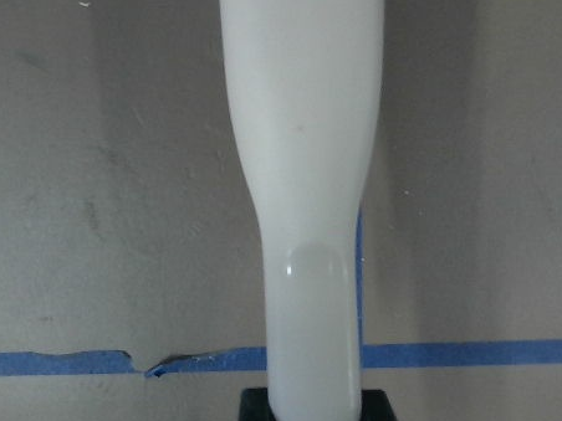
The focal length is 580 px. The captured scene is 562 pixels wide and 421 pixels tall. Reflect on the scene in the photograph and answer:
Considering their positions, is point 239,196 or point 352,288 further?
point 239,196

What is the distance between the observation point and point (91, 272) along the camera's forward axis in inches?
8.47

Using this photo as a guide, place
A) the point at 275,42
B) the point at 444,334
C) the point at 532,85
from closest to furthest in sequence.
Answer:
1. the point at 275,42
2. the point at 532,85
3. the point at 444,334

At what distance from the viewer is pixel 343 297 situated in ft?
0.502

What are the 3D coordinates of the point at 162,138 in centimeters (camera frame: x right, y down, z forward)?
(-4.2, -2.5, 20.3)

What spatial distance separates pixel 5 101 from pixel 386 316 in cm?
15.8

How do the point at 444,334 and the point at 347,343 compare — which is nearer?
the point at 347,343

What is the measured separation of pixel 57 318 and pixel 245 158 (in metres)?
0.114

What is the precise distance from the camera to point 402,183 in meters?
0.205

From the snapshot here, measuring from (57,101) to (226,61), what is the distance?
0.259 ft

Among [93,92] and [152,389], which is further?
[152,389]

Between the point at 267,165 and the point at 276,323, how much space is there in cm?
4.2

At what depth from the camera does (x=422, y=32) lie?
0.636 feet

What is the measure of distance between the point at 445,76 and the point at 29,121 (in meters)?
0.145

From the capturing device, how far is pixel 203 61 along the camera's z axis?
197 mm

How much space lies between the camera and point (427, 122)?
200mm

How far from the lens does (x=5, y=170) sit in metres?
0.207

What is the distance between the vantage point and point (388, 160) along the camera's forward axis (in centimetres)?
20.4

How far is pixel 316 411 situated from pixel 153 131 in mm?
111

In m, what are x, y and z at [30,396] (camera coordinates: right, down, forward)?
(-0.100, 0.075, 0.227)

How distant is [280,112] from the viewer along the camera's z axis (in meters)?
0.146

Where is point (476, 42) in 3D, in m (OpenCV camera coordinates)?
(0.065, -0.056, 0.195)

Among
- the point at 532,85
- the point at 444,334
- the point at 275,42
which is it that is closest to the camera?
the point at 275,42
